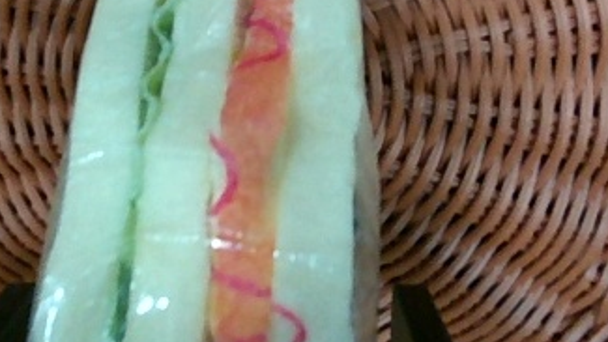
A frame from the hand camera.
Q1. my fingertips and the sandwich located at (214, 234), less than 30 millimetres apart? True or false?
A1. False.

